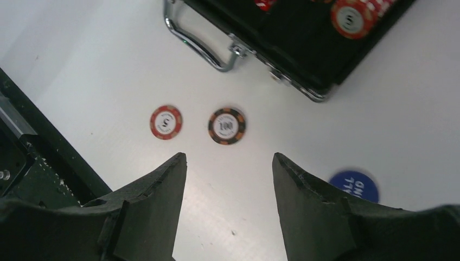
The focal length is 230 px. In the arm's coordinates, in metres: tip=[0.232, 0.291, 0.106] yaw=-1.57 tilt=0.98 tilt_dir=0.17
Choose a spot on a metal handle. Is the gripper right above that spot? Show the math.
Metal handle: pixel (237, 48)
Where the gripper would land: (253, 152)
Gap right in the image ≈ -0.012 m
Gap up in the image ≈ 0.103 m
Image right, in the arm's axes = (cos(yaw), sin(yaw)) = (cos(-1.57), sin(-1.57)) = (0.001, -1.000)
Image up, in the arm's axes = (-sin(yaw), cos(yaw)) = (1.000, 0.001)
Move = gap right * image right + gap up * image up = -0.012 * (0.001, -1.000) + 0.103 * (1.000, 0.001) = (0.103, 0.012) m
Goal = tip + move = (0.232, 0.291) + (0.103, 0.012) = (0.335, 0.303) m
Length of the move = sqrt(0.103^2 + 0.012^2) = 0.104 m
Lined up (within 0.02 m)? 0.104 >= 0.02, so no
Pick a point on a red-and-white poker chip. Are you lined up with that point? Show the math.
Red-and-white poker chip: pixel (166, 116)
Where the gripper would land: (253, 152)
Gap right in the image ≈ -0.102 m
Gap up in the image ≈ 0.041 m
Image right, in the arm's axes = (cos(yaw), sin(yaw)) = (cos(-1.57), sin(-1.57)) = (0.001, -1.000)
Image up, in the arm's axes = (-sin(yaw), cos(yaw)) = (1.000, 0.001)
Move = gap right * image right + gap up * image up = -0.102 * (0.001, -1.000) + 0.041 * (1.000, 0.001) = (0.041, 0.102) m
Goal = tip + move = (0.232, 0.291) + (0.041, 0.102) = (0.273, 0.393) m
Length of the move = sqrt(0.041^2 + 0.102^2) = 0.110 m
Lined up (within 0.02 m)? 0.110 >= 0.02, so no
